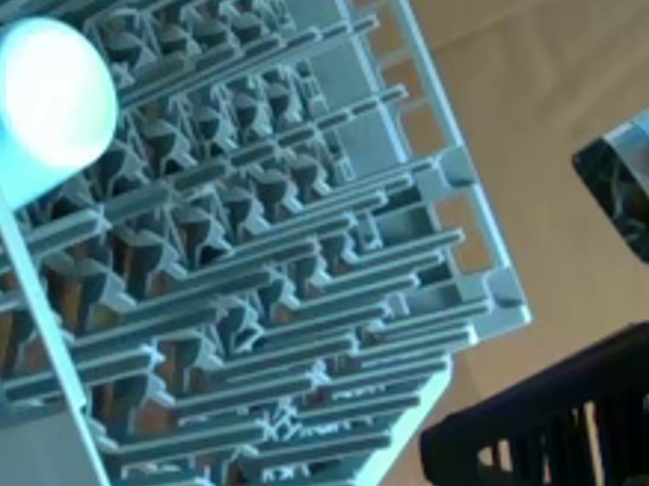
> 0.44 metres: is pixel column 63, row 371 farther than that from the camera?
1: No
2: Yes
1: No
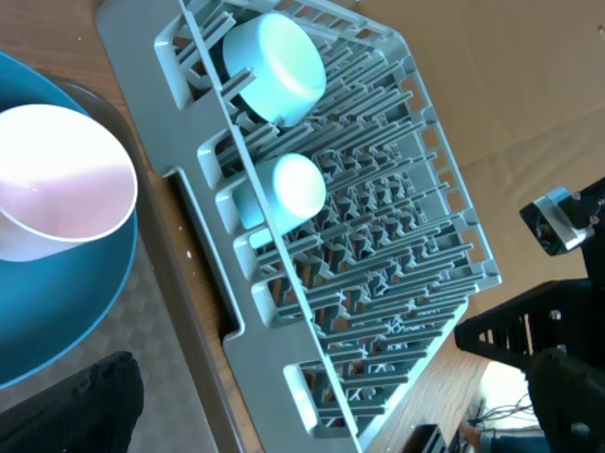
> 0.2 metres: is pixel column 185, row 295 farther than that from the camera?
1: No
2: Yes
2: Yes
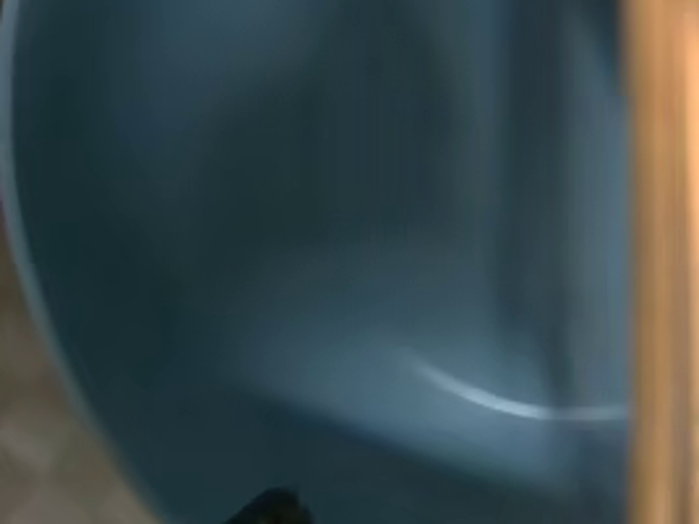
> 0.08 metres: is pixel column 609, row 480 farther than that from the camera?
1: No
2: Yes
2: Yes
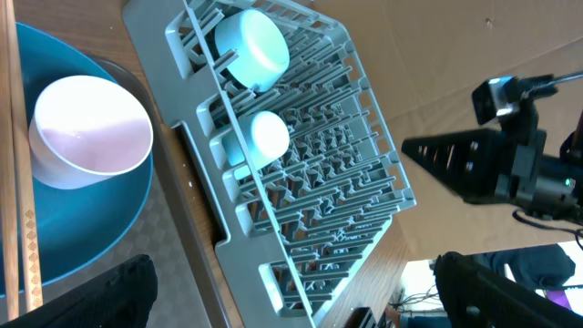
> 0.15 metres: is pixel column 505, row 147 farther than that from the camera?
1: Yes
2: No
1: Yes
